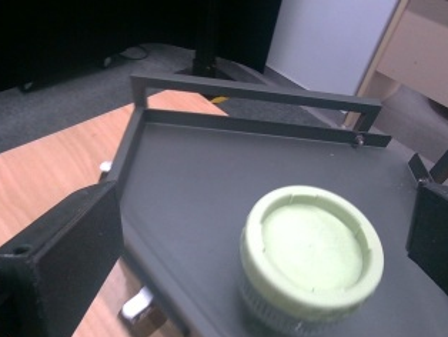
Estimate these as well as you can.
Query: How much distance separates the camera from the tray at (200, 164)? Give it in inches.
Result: Roughly 11.9 in
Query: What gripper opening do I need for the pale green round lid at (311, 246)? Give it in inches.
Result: Roughly 2.9 in
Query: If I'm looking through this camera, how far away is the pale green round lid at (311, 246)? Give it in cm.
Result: Roughly 18.1 cm
